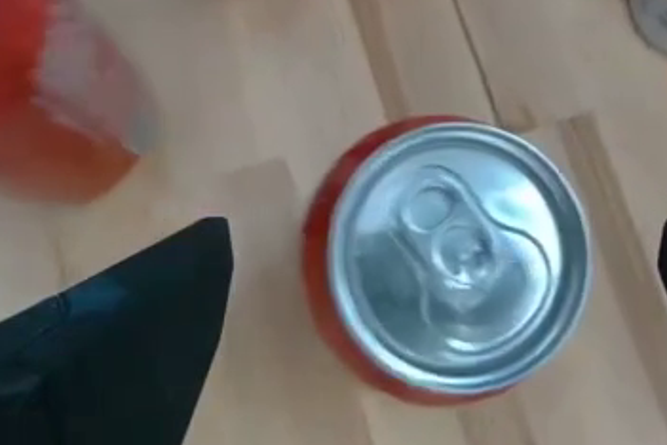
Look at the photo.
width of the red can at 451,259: 6.0 cm
